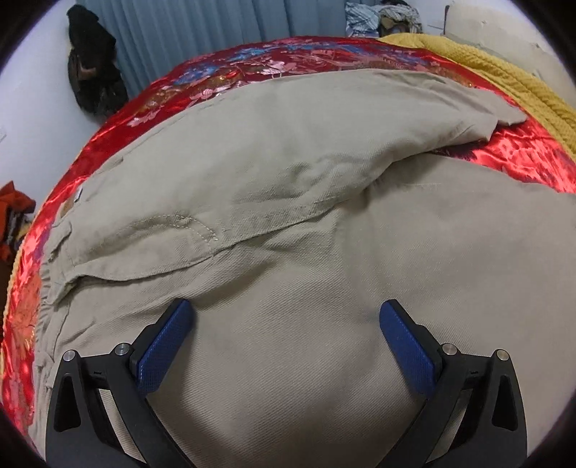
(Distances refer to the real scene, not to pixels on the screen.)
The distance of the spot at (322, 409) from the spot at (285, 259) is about 70 mm.
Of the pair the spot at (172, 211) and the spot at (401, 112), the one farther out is the spot at (401, 112).
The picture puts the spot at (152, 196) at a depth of 131 mm.
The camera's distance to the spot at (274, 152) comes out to 140 mm.
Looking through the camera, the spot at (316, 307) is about 90 mm away.
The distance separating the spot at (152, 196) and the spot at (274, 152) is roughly 90 mm.
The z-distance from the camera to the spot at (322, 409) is 65 mm.
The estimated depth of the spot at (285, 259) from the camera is 106 mm.
